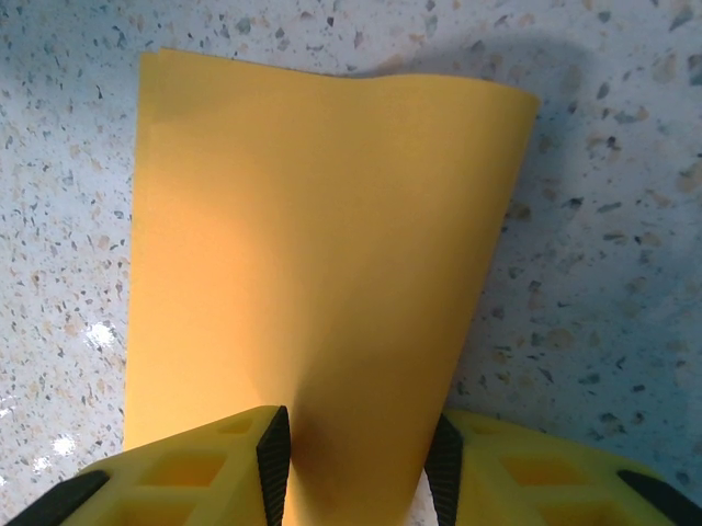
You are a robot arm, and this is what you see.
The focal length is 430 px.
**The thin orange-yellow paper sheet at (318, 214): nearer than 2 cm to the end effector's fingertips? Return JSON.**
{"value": false}

